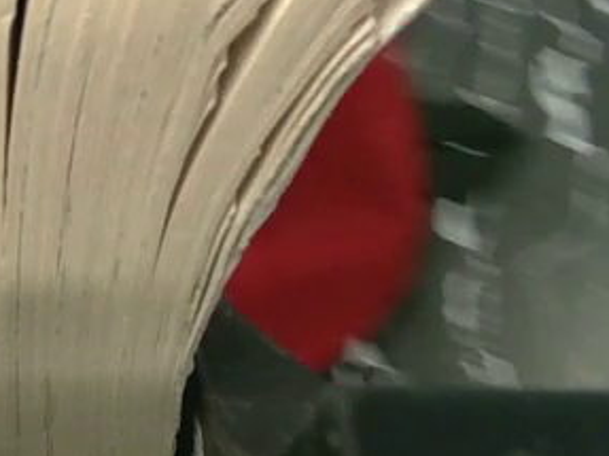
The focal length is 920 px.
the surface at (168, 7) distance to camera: 7.0 cm
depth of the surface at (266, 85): 7.7 cm
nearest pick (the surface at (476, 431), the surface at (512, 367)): The surface at (476, 431)
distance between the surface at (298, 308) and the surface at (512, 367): 10.9 cm
